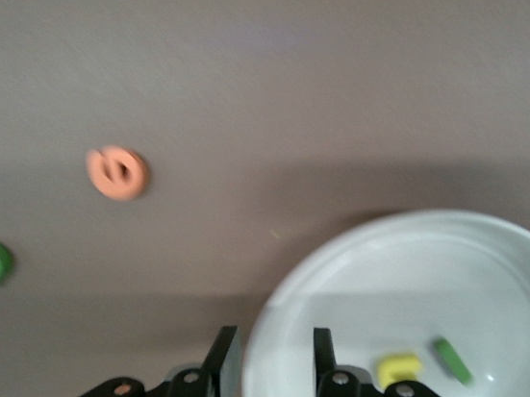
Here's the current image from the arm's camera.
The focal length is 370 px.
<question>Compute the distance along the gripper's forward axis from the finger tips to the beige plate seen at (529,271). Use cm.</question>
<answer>3.9 centimetres</answer>
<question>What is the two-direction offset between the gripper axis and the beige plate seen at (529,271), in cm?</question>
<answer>Right by 13.5 centimetres, then up by 2.4 centimetres</answer>
